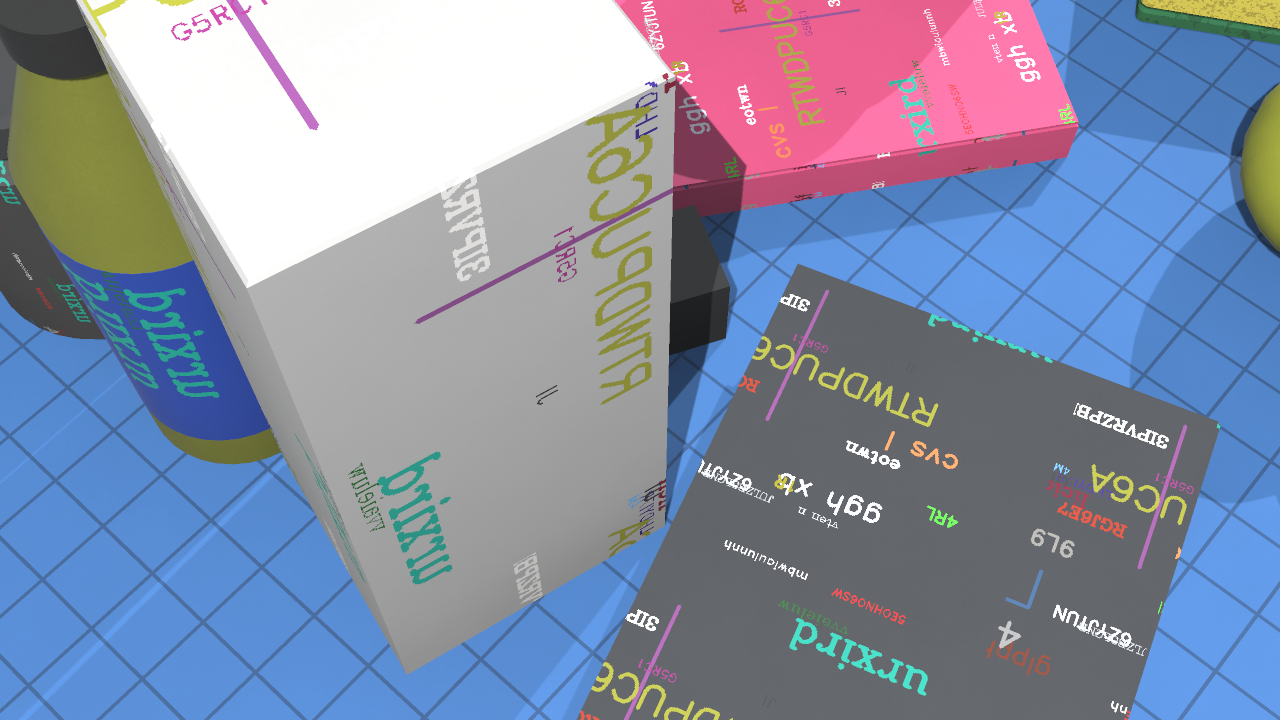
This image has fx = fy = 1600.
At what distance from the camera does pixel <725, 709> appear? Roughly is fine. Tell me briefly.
About 386 millimetres from the camera.

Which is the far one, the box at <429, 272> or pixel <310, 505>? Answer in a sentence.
Pixel <310, 505> is further.

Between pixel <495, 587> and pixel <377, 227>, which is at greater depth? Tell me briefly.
Pixel <495, 587>.

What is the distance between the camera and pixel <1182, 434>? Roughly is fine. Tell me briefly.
Maybe 422 millimetres.

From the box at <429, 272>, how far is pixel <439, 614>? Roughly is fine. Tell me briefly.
Somewhere around 144 millimetres.

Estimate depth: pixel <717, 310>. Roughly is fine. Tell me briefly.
Roughly 447 millimetres from the viewpoint.

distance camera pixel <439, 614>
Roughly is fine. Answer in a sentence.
I'd estimate 394 millimetres.

